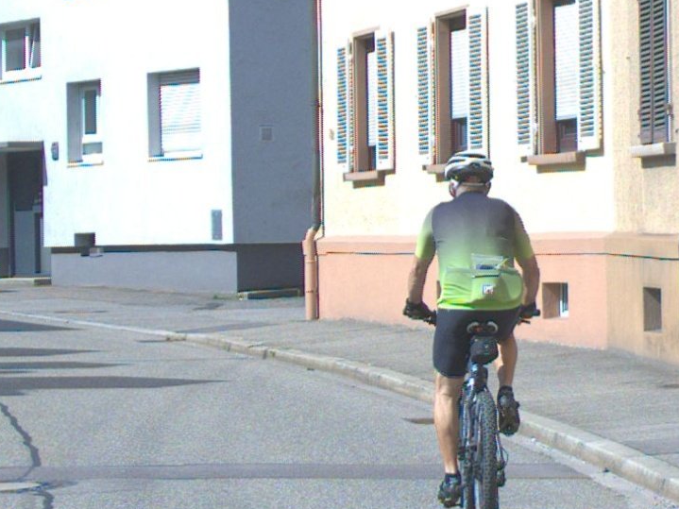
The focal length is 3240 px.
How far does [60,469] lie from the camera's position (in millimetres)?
18826

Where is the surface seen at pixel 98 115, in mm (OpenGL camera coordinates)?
(-4049, 2319, -54412)

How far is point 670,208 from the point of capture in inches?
1057

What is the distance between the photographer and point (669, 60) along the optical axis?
88.0 ft

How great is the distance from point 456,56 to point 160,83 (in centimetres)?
1918

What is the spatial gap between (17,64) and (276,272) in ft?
30.9

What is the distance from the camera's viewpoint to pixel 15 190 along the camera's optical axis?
5718cm

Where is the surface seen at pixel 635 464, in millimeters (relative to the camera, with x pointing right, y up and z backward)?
(1706, -1203, -18644)

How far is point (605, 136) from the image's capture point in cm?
2876

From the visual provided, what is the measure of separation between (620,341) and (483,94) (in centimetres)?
553

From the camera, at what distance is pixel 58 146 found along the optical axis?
184 feet

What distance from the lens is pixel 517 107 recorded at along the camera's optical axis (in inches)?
1250

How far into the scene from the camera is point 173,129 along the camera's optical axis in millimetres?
51846

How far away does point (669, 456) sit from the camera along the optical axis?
1859 cm

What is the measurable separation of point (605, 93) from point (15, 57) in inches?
1161

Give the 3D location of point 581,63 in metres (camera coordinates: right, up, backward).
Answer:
(2.26, 1.76, -30.14)

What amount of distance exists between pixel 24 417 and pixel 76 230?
31.8m
